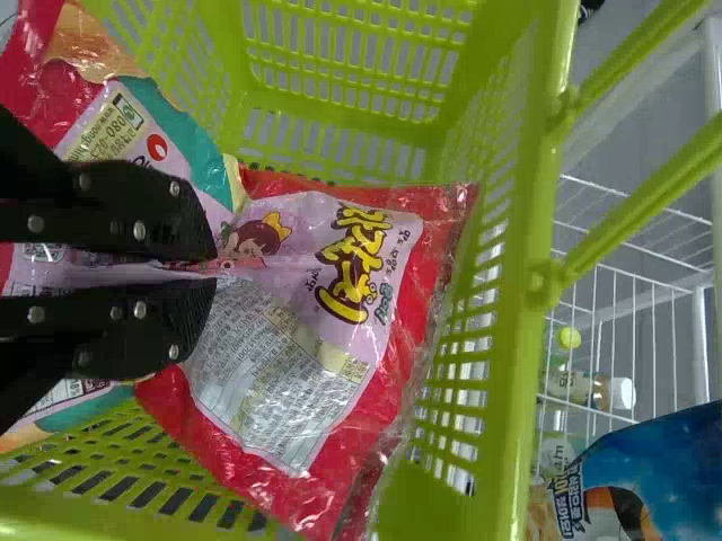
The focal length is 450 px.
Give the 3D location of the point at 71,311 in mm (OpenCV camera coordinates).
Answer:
(-72, 11, 108)

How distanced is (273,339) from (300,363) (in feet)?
0.04

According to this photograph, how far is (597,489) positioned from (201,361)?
1.001ft

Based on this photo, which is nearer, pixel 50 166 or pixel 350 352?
pixel 50 166

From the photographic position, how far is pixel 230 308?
0.17 meters

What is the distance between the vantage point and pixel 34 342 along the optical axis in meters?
0.11

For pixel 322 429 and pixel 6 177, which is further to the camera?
pixel 322 429

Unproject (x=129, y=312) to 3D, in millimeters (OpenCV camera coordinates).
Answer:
(-67, 13, 124)

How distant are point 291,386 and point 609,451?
0.924 feet

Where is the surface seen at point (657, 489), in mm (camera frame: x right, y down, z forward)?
(188, 144, 284)

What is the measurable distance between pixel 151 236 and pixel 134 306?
0.073 ft

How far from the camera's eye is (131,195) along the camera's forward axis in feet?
0.41

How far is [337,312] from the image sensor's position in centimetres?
16.4

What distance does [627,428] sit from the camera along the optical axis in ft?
1.06

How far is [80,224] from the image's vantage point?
0.362 ft

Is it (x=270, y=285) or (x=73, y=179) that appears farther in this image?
(x=270, y=285)

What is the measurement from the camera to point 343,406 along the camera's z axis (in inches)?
6.50

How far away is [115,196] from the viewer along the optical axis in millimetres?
120

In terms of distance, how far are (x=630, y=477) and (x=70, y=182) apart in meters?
0.36

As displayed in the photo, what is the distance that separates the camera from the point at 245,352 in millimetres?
166
